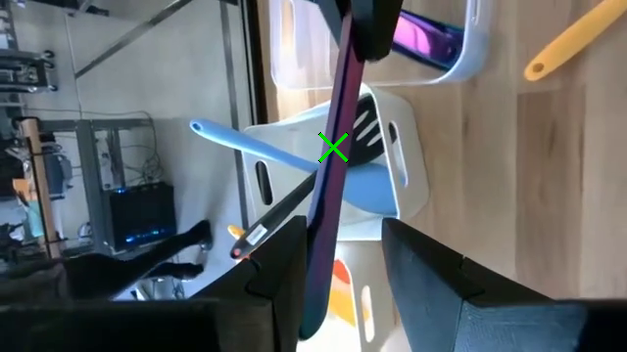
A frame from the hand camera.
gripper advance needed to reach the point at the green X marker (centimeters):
1.1
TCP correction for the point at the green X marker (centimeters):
0.4 to the left and 2.8 up
